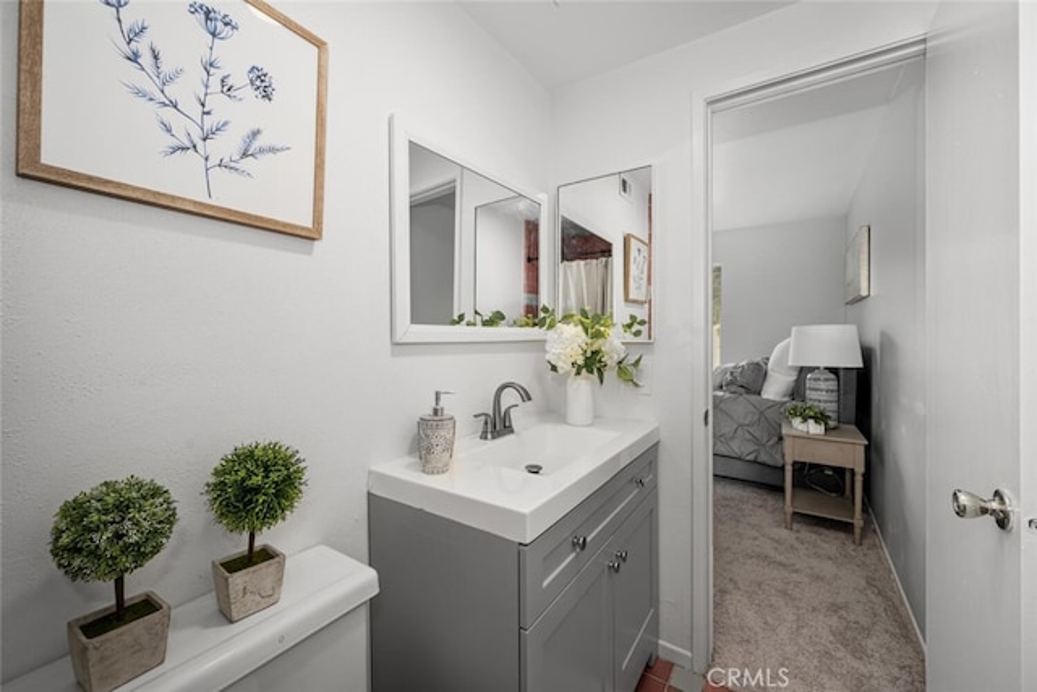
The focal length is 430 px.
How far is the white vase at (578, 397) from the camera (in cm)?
172.9
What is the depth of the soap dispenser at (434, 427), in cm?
113.4
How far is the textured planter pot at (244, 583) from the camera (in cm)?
76.2
